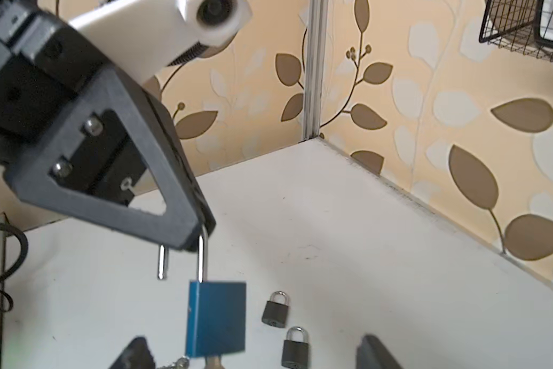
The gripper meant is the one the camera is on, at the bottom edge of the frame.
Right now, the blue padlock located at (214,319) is 1.5 in from the gripper tips.
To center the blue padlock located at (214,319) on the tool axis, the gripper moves 0.5 in left and 0.9 in down.
